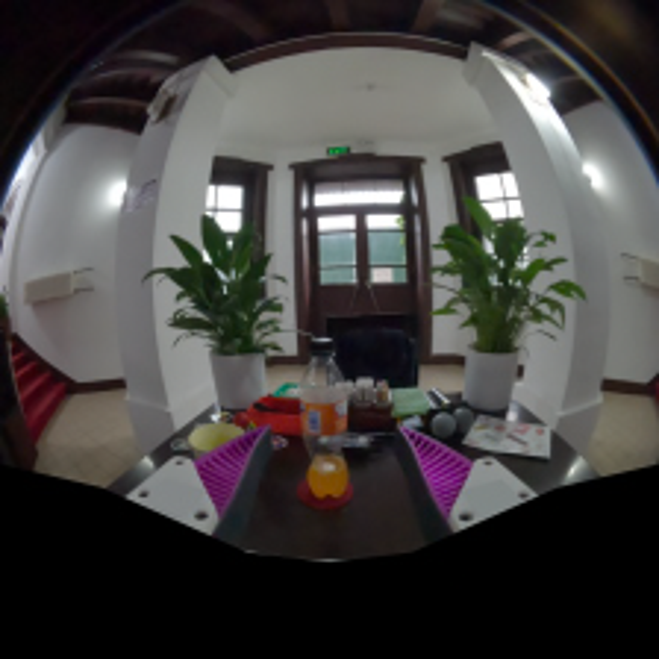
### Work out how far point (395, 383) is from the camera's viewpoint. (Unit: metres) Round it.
1.04 m

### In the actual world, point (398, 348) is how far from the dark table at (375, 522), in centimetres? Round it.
81 cm

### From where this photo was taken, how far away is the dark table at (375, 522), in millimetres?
272 mm

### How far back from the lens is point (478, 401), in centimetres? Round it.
58 cm

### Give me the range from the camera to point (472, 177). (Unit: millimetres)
2791 mm

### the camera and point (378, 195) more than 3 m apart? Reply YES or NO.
YES

